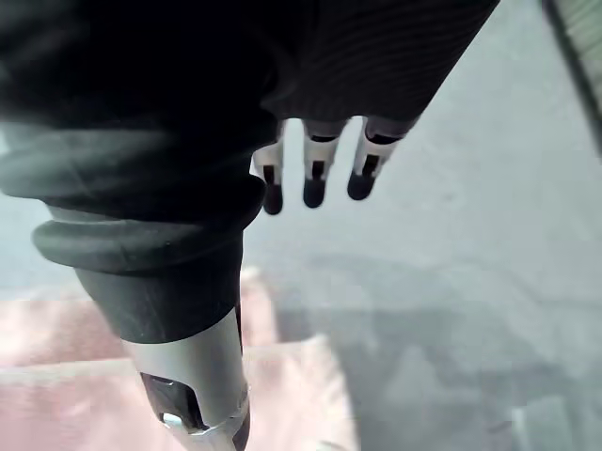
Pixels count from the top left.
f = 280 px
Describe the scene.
A robotic hand with black covering and silver, dark-tipped fingers fills much of the view. Below it is a pale grey surface with soft-looking pink material at the lower left. The background is slightly blurry, with shadows on the surface.

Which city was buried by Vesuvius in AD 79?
Pompeii was buried by the eruption, along with nearby towns such as Herculaneum.

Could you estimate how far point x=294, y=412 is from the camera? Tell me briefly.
Approximately 0.205 m.

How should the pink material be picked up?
Pinch an edge gently between the fingers and lift slowly.

